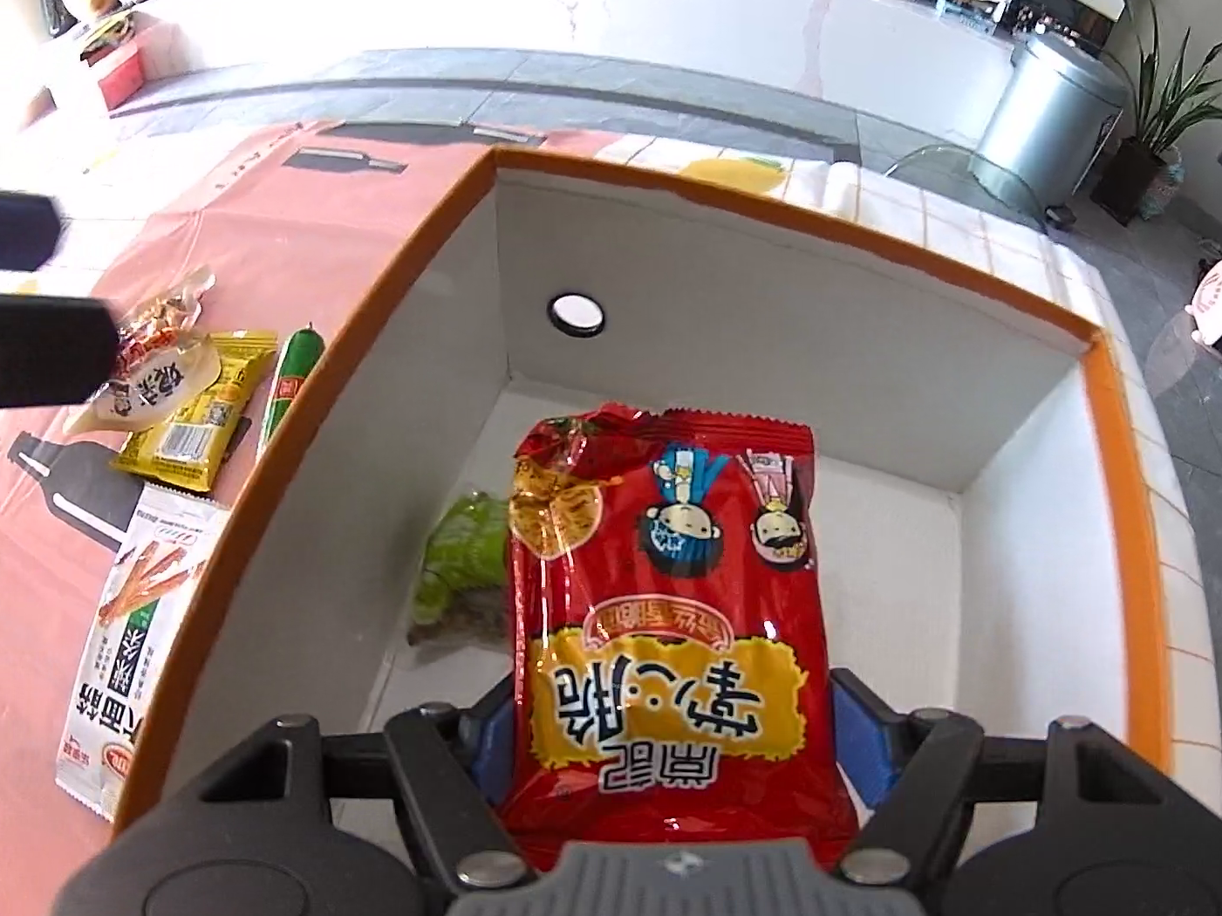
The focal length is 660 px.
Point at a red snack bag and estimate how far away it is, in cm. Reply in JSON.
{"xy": [673, 687], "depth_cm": 12.1}
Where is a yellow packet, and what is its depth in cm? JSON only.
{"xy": [183, 451], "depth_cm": 22.0}
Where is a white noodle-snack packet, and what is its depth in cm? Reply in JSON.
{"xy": [174, 533], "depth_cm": 20.3}
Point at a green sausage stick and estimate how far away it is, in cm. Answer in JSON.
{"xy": [304, 345], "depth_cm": 24.3}
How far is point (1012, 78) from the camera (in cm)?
104.4
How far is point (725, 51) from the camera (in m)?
1.22
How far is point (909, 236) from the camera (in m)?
0.37
